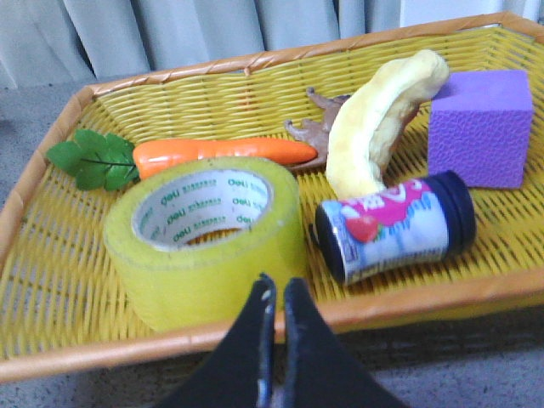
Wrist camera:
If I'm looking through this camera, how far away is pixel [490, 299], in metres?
0.160

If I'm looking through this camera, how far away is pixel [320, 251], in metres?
0.273

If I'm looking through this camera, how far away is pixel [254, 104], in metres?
0.394

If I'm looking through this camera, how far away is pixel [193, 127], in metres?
0.396

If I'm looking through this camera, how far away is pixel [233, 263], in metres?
0.198

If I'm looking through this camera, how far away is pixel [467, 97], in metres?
0.281

